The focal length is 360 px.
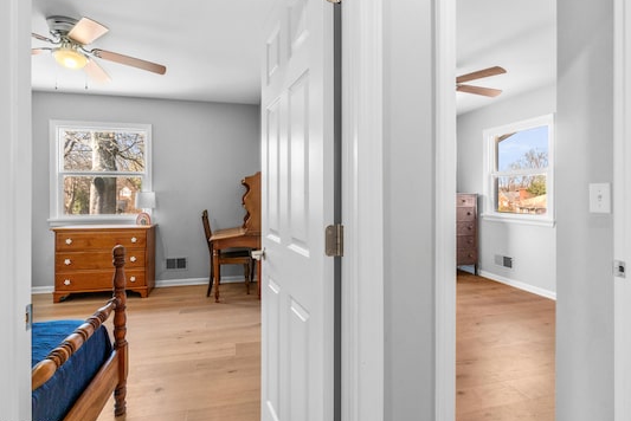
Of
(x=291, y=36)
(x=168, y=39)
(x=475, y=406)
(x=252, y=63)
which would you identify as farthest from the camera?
(x=252, y=63)

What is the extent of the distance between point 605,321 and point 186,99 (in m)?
4.90

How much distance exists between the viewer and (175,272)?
4.92 meters

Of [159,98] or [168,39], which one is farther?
[159,98]

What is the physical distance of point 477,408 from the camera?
2.14m

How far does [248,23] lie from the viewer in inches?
110

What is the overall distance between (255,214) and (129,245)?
1528 millimetres

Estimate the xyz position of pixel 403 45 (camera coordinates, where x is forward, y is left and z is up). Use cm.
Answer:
(100, -25, 46)

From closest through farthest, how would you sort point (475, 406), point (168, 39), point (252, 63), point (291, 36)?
1. point (291, 36)
2. point (475, 406)
3. point (168, 39)
4. point (252, 63)

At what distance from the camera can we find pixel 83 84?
13.7 ft

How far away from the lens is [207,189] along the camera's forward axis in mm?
5053

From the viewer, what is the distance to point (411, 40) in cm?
100

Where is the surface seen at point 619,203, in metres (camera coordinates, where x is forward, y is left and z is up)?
(1.31, -1.10, 0.03)

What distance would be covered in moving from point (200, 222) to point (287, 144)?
3.85 m

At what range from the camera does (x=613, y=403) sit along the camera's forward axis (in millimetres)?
1425

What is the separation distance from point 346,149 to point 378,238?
271 mm

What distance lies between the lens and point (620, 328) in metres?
1.32

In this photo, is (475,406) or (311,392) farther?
(475,406)

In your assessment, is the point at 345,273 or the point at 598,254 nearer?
the point at 345,273

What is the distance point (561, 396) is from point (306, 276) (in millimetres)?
1368

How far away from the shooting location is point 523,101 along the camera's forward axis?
459cm

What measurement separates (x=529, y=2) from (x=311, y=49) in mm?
2169

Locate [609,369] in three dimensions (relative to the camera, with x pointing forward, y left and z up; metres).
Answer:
(1.46, -1.16, -0.63)
